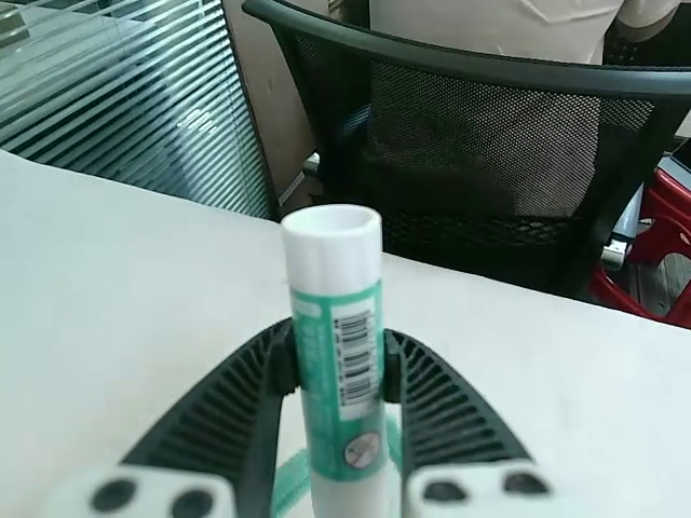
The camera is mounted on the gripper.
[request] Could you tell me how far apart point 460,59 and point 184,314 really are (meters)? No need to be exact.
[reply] About 0.35 m.
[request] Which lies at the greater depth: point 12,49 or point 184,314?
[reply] Point 12,49.
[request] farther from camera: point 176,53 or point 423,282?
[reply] Point 176,53.
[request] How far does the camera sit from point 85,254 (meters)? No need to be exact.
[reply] About 0.51 m.
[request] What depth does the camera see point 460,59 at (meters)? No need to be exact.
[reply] About 0.46 m.
